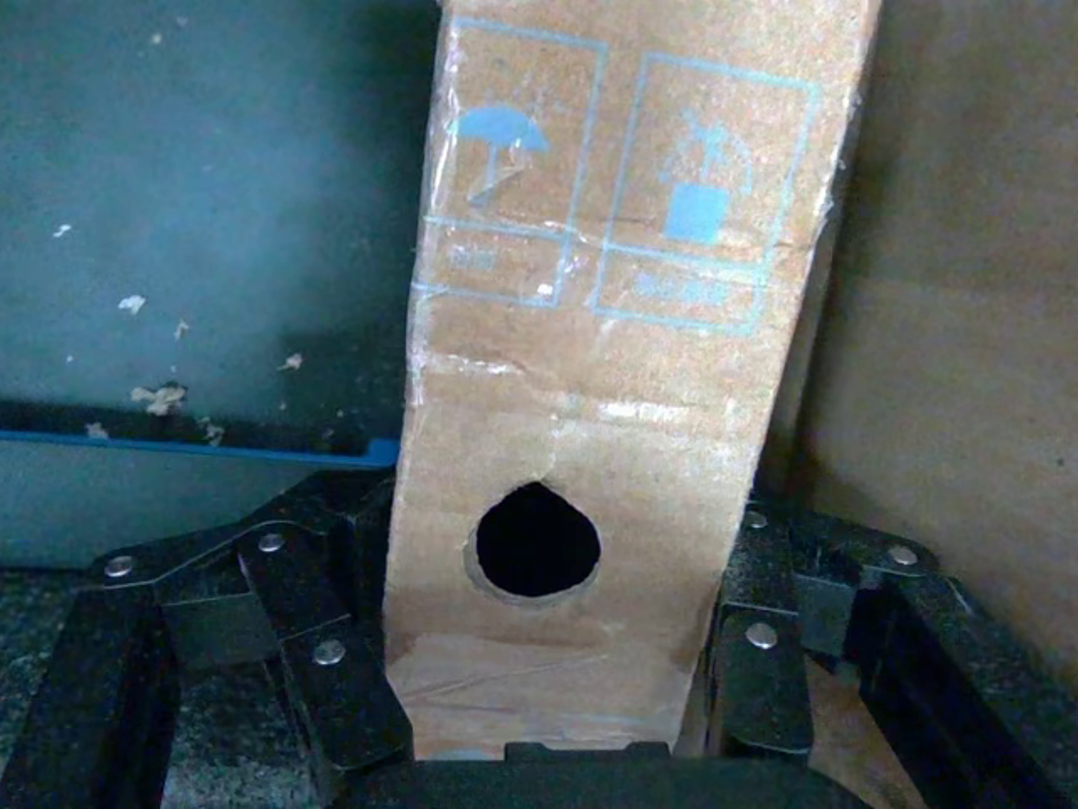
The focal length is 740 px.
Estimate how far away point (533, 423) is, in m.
0.104
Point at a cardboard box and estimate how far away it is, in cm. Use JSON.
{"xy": [640, 118], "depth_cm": 9.2}
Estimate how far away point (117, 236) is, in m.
0.196
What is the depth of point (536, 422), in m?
0.103
